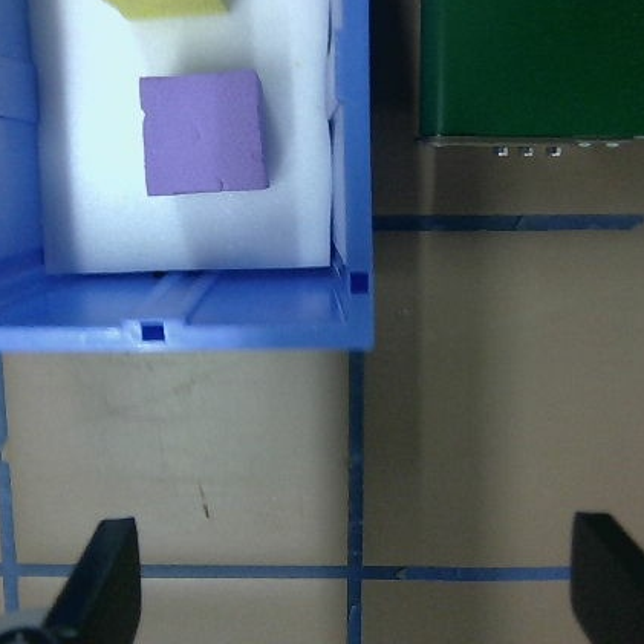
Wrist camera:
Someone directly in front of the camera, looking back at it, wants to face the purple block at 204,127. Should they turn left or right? Right
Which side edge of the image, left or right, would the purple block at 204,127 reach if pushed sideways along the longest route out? Right
